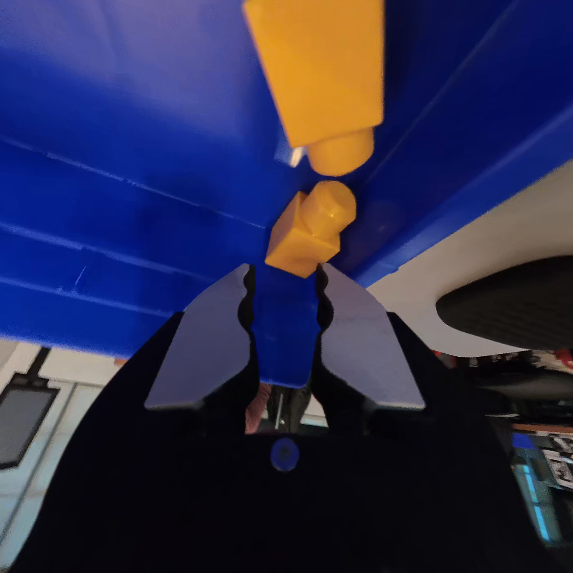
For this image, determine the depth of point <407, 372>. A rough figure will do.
7 cm
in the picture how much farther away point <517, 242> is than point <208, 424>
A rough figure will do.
10 cm
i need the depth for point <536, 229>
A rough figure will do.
15 cm
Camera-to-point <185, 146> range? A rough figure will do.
13 cm
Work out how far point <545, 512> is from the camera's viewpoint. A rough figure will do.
220 cm
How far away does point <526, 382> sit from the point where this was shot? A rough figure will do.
127 cm
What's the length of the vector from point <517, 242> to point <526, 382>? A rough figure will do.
166 cm
